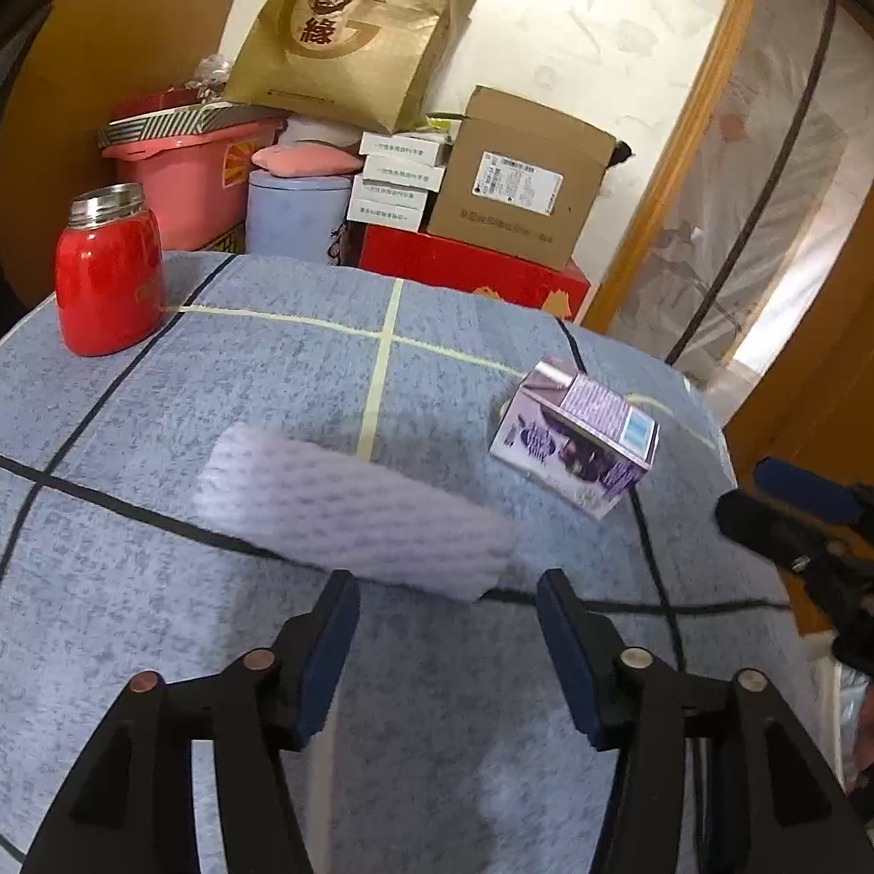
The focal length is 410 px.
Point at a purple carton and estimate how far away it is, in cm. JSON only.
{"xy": [565, 429], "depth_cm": 18.3}
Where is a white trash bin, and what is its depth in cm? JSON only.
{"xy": [293, 216], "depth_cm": 52.9}
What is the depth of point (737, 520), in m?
0.12
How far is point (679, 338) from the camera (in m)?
1.14
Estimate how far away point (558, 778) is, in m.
0.12
